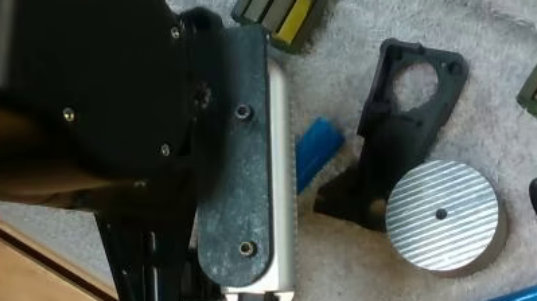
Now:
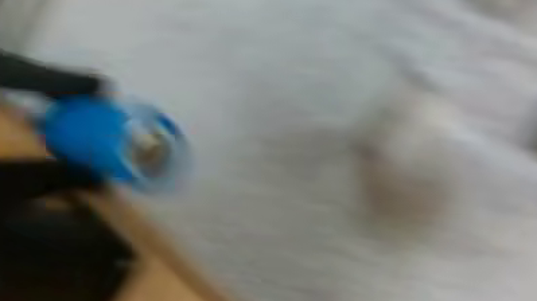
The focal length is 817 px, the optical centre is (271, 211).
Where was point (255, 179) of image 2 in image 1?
hidden
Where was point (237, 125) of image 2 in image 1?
out of view
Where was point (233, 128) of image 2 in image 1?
out of view
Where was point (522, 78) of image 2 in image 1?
out of view
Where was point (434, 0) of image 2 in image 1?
out of view
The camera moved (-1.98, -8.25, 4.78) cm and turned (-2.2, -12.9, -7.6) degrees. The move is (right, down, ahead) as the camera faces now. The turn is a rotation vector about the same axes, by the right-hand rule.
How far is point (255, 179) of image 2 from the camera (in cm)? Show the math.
Same point in image 1: hidden, so can't triangulate
Estimated depth ~ 47.5 cm
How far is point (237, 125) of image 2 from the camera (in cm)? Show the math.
Same point in image 1: out of view, so can't triangulate
Estimated depth ~ 49.0 cm
